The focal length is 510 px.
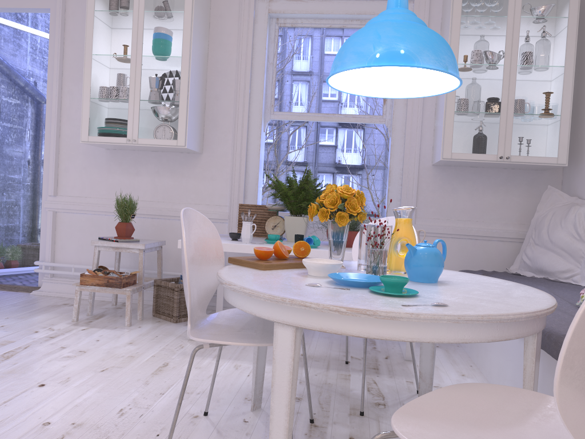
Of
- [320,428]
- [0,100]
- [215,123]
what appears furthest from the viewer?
[0,100]

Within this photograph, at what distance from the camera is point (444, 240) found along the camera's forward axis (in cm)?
385

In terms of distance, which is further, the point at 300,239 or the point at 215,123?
the point at 215,123

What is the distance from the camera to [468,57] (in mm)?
3415

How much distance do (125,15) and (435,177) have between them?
2.59 metres

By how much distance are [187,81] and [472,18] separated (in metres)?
2.01

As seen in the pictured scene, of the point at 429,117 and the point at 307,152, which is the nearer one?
the point at 429,117

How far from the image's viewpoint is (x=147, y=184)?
4.12 m

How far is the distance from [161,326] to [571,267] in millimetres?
2677

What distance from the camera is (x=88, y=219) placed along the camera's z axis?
4192mm

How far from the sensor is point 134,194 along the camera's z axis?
13.6 feet

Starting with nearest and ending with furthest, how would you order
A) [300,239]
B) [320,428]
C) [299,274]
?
[299,274] < [320,428] < [300,239]

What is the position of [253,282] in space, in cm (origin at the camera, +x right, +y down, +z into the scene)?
(-12, 19, 156)

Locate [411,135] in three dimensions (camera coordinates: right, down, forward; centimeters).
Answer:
(91, -64, 386)

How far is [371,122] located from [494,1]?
3.88 ft

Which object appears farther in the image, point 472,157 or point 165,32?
point 165,32

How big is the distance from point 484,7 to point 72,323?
3.45 m

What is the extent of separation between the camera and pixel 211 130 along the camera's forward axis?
13.3ft

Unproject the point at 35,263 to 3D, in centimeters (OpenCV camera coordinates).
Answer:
(-213, 37, 419)

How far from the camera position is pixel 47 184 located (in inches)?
168

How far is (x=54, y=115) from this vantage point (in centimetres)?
419

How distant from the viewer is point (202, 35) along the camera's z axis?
12.7ft

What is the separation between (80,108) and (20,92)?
1209 mm
